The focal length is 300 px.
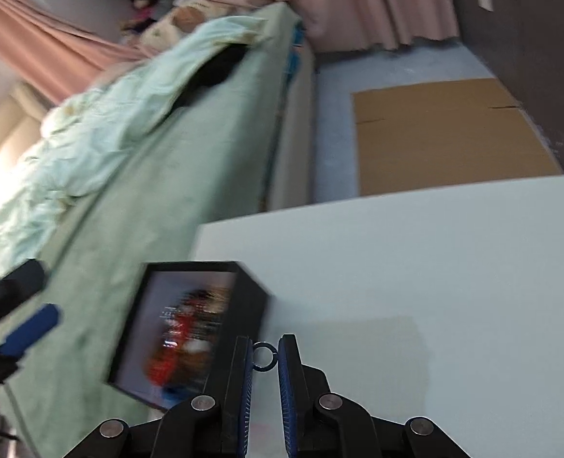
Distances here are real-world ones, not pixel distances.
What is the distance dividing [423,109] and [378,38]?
58.9 cm

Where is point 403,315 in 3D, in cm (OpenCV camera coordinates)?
(8.7, 5.8, 19.3)

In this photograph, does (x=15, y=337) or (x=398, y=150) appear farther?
(x=398, y=150)

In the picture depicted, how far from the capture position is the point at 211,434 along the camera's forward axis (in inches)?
2.32

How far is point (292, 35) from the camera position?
3.359 feet

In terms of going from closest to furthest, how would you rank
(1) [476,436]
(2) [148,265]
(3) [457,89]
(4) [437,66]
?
(1) [476,436], (2) [148,265], (3) [457,89], (4) [437,66]

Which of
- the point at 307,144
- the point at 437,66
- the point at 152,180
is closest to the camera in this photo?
the point at 152,180

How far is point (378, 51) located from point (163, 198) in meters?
1.485

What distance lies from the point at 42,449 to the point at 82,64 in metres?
2.069

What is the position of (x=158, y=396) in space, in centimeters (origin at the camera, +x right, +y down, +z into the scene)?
(-9.5, 12.8, 19.0)

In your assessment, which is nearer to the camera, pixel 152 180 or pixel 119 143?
pixel 152 180

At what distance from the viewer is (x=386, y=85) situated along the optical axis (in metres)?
1.130

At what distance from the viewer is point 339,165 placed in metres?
0.956

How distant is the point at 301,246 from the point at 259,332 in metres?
0.084

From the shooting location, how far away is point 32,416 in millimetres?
285

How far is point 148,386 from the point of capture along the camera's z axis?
0.205 metres

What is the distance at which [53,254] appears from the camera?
20.99 inches

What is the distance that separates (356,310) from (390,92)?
3.800 feet

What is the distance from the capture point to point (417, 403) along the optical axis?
0.153 meters

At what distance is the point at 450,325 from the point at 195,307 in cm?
19.7

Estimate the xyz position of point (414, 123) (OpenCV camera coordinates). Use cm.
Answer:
(46.4, -38.1, 93.3)

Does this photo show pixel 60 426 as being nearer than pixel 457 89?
Yes

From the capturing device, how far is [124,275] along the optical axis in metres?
0.357
